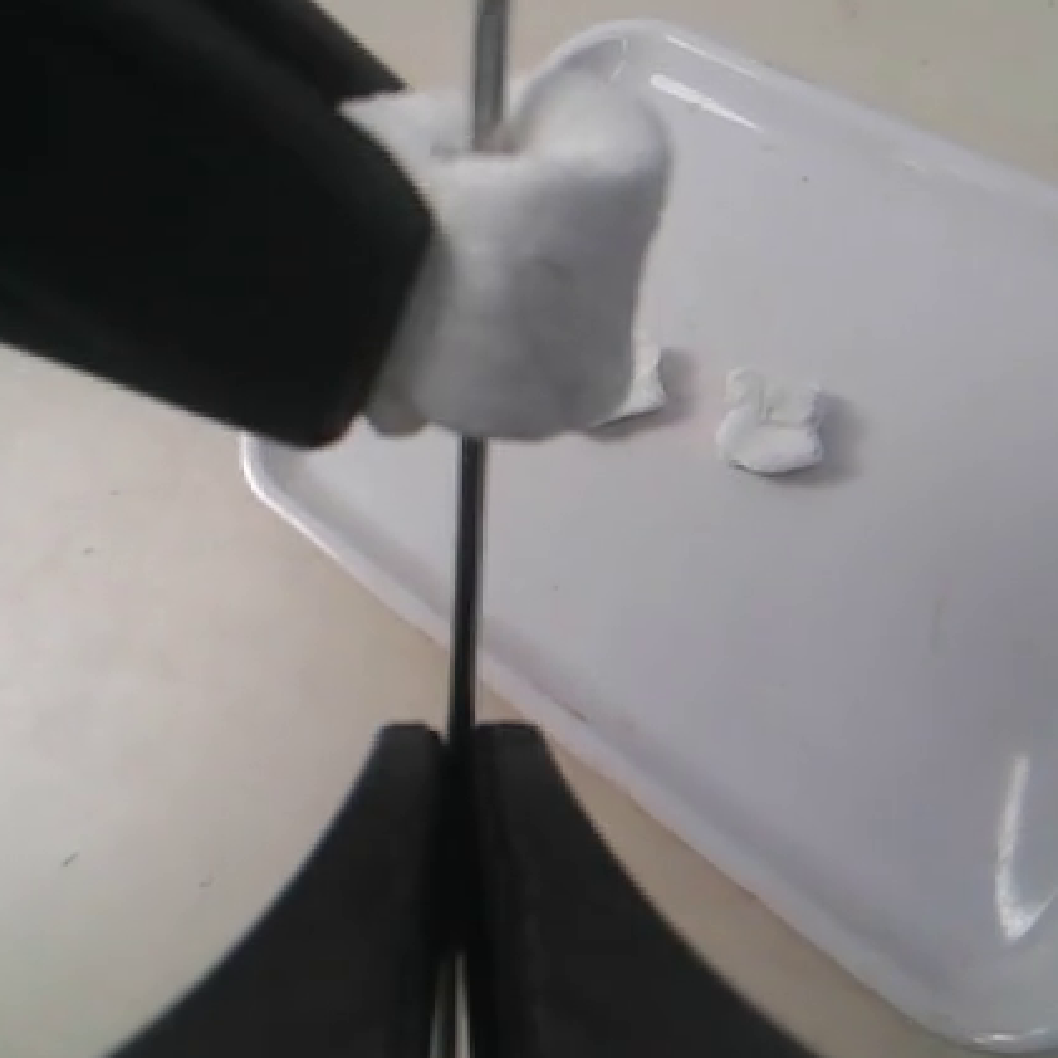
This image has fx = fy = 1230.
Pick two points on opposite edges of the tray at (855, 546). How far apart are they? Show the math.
Physical size: about 19.9 cm
Opposite edges: (719, 865), (1014, 175)
Apparent size = sqrt((1014 - 719)^2 + (865 - 175)^2) = 750 px
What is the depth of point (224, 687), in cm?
33.8
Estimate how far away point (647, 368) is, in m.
0.340
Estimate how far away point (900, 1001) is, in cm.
26.3
